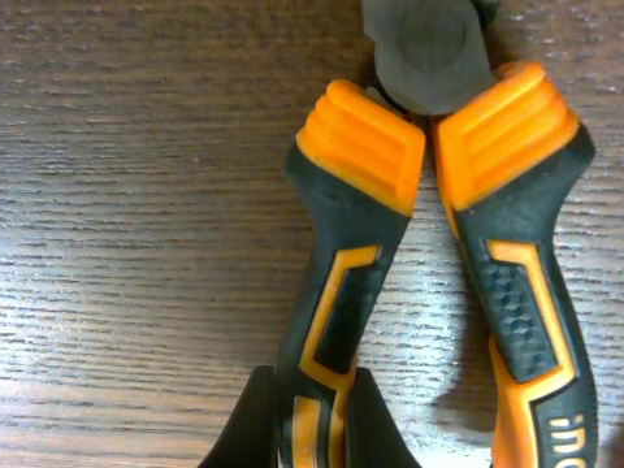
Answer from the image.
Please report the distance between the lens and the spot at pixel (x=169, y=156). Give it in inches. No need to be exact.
3 inches

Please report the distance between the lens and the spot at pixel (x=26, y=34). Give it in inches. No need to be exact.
3 inches

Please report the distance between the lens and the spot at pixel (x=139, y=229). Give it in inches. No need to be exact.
4 inches

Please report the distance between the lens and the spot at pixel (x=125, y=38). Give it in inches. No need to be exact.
3 inches

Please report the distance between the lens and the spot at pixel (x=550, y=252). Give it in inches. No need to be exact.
3 inches

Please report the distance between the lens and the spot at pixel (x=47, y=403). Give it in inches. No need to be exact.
5 inches

